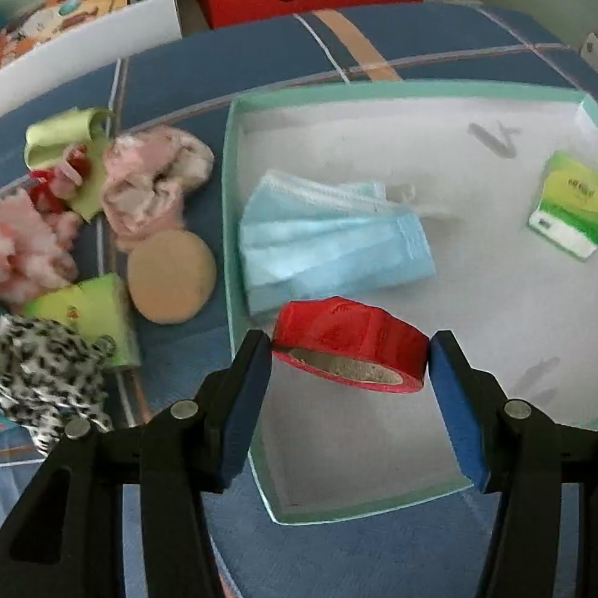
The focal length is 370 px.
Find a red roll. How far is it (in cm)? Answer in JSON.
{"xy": [343, 327], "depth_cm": 10.7}
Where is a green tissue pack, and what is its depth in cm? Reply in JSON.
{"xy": [572, 203], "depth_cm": 19.5}
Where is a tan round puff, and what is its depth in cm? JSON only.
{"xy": [171, 277], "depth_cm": 17.2}
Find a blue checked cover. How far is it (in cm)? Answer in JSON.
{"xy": [408, 34], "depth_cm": 33.5}
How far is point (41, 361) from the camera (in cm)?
9.2
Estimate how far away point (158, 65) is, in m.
0.29
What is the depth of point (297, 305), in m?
0.12
